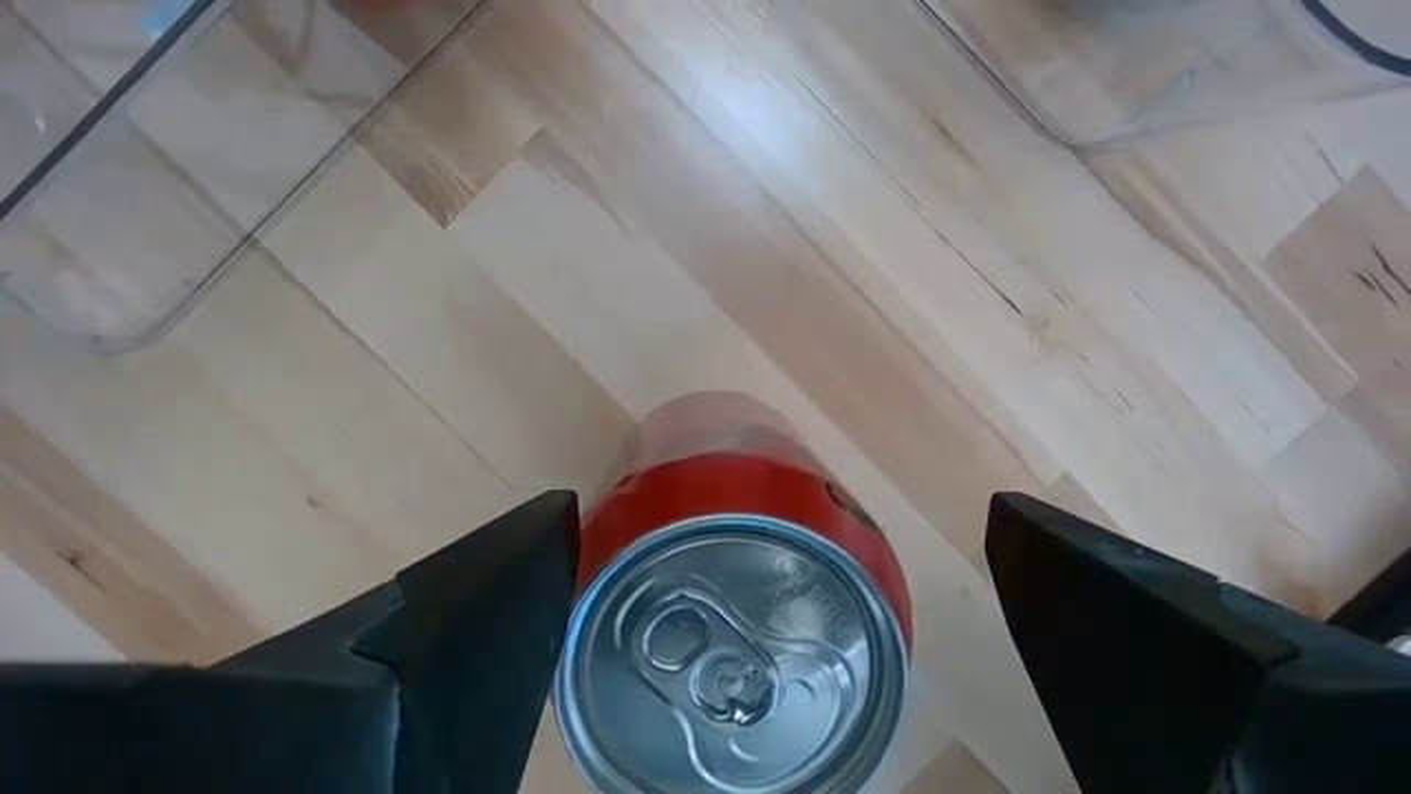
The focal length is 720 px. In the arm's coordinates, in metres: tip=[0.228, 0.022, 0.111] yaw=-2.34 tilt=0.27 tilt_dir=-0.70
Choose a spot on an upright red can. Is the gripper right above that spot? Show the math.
Upright red can: pixel (739, 607)
Spot straight below the gripper: (784, 521)
Error right in the image ≈ -0.007 m
Error up in the image ≈ -0.013 m
Image right, in the arm's axes = (cos(yaw), sin(yaw)) = (cos(-2.34), sin(-2.34)) = (-0.696, -0.718)
Image up, in the arm's axes = (-sin(yaw), cos(yaw)) = (0.718, -0.696)
Move = error right * image right + error up * image up = -0.007 * (-0.696, -0.718) + (-0.013) * (0.718, -0.696) = (-0.004, 0.014) m
New position = tip + move = (0.228, 0.022) + (-0.004, 0.014) = (0.224, 0.036) m
Length of the move = sqrt((-0.004)^2 + 0.014^2) = 0.015 m
Lined up (within 0.02 m)? 0.015 < 0.02, so yes
